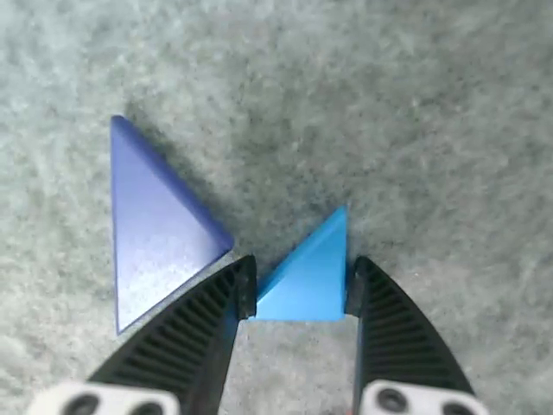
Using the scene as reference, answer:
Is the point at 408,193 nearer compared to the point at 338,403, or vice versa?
the point at 408,193

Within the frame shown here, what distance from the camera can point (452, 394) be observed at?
0.076 m

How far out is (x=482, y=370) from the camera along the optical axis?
0.132 metres

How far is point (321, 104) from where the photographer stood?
4.20 inches

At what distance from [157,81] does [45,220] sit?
0.189 feet

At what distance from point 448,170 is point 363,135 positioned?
0.027m

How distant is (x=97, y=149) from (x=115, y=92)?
0.017m

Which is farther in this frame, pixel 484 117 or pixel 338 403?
pixel 338 403

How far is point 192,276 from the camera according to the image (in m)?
0.117

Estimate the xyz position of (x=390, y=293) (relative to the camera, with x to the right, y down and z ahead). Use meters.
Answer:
(0.028, 0.023, 0.106)

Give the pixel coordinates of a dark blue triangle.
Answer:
[150,229]

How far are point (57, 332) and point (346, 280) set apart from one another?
0.333ft

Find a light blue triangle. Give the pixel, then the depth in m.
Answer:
[309,275], 0.115 m

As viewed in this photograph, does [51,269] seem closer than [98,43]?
No

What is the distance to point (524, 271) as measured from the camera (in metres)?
0.120

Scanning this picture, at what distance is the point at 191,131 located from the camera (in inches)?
4.36

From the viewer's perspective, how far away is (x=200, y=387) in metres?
0.080

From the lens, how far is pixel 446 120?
4.19 inches

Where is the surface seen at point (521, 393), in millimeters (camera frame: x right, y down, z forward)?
(82, 64, 135)
